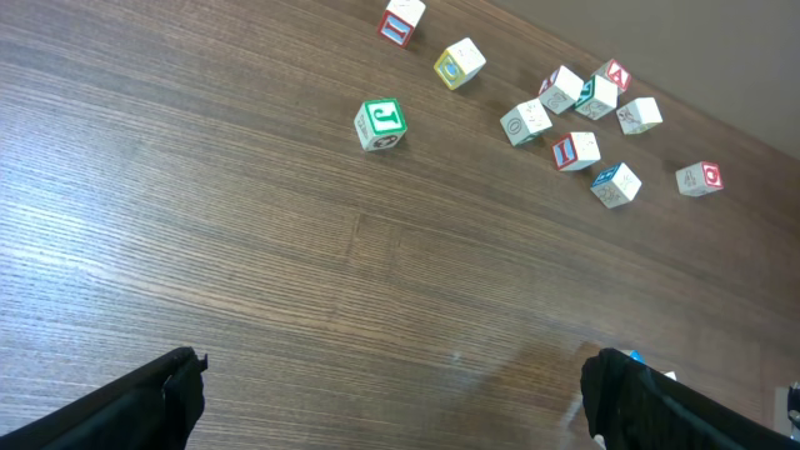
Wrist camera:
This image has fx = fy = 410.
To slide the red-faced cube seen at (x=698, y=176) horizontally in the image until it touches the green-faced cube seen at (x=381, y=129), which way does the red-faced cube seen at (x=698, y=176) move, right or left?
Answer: left
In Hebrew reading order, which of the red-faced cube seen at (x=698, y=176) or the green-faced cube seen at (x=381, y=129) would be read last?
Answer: the green-faced cube
